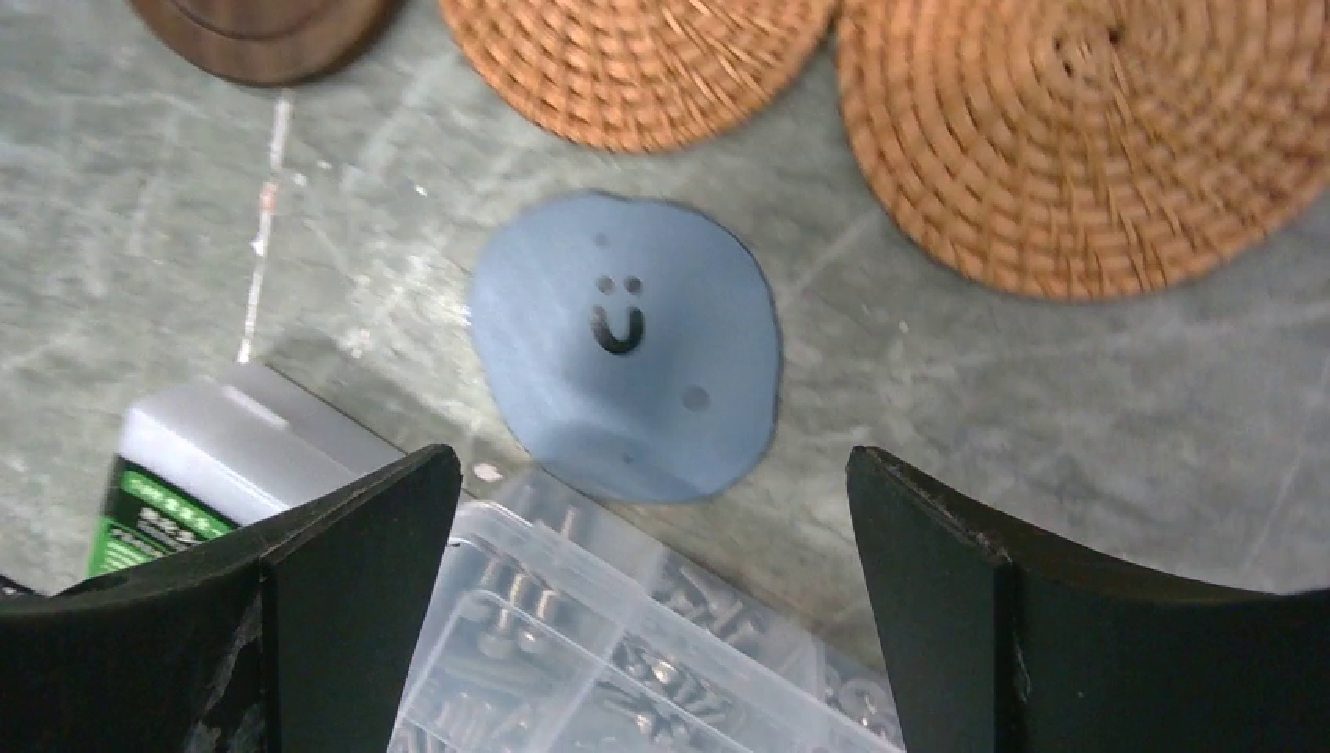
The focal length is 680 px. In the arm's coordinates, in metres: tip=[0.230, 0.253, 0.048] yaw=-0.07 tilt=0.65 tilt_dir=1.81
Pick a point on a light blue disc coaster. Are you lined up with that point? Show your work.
Light blue disc coaster: at (625, 336)
Going straight down, the gripper lands at: (687, 408)
Error right in the image ≈ -0.017 m
Error up in the image ≈ 0.019 m
Image right, in the arm's axes = (cos(yaw), sin(yaw)) = (cos(-0.07), sin(-0.07)) = (0.998, -0.070)
Image up, in the arm's axes = (-sin(yaw), cos(yaw)) = (0.070, 0.998)
Move = error right × image right + error up × image up = -0.017 × (0.998, -0.070) + 0.019 × (0.070, 0.998) = (-0.016, 0.020) m
New position = tip + move = (0.230, 0.253) + (-0.016, 0.020) = (0.214, 0.273) m
Length of the move = √((-0.016)² + 0.020²) = 0.026 m
Lined up (within 0.02 m)? 0.026 ≥ 0.02, so no
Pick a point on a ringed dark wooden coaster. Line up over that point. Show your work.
Ringed dark wooden coaster: at (265, 43)
Going straight down, the gripper lands at: (687, 408)
Error right in the image ≈ -0.107 m
Error up in the image ≈ 0.094 m
Image right, in the arm's axes = (cos(yaw), sin(yaw)) = (cos(-0.07), sin(-0.07)) = (0.998, -0.070)
Image up, in the arm's axes = (-sin(yaw), cos(yaw)) = (0.070, 0.998)
Move = error right × image right + error up × image up = -0.107 × (0.998, -0.070) + 0.094 × (0.070, 0.998) = (-0.100, 0.101) m
New position = tip + move = (0.230, 0.253) + (-0.100, 0.101) = (0.130, 0.354) m
Length of the move = √((-0.100)² + 0.101²) = 0.142 m
Already lined up (within 0.02 m)? 0.142 ≥ 0.02, so no
